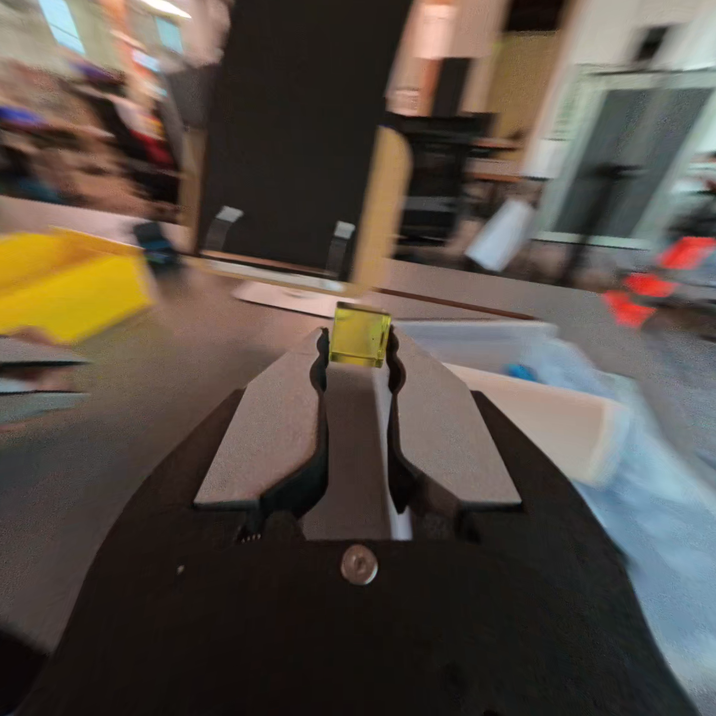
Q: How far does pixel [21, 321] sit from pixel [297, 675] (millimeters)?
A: 567 mm
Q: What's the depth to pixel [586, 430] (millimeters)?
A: 229 mm
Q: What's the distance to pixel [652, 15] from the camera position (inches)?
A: 148.6 in
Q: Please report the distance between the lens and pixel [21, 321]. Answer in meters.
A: 0.394 m
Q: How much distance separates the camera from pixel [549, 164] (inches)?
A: 190.8 in
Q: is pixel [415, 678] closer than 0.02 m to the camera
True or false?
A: False
